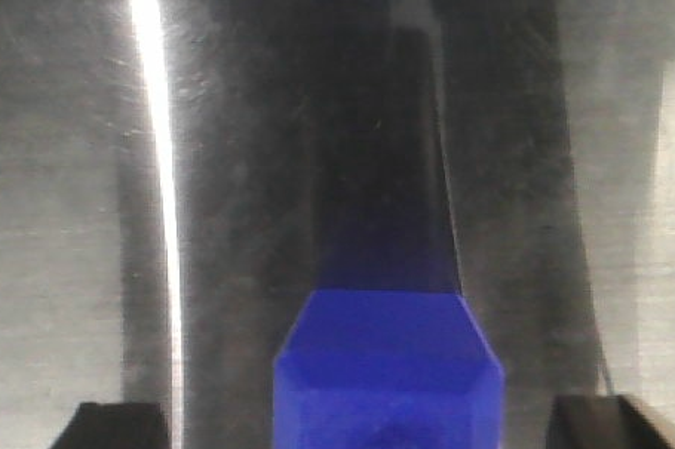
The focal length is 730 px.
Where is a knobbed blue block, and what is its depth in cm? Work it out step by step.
Pixel: (389, 377)
Opposite edges: (273, 429), (498, 435)
Apparent size = √((498 - 273)² + (435 - 429)²) = 225 px
Physical size ≈ 4.3 cm
Distance = focal length · physical size / apparent size = 730 · 4.3 / 225 = 14.0 cm
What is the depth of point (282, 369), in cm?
14.0
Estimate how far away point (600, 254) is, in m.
0.21
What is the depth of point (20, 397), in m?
0.22
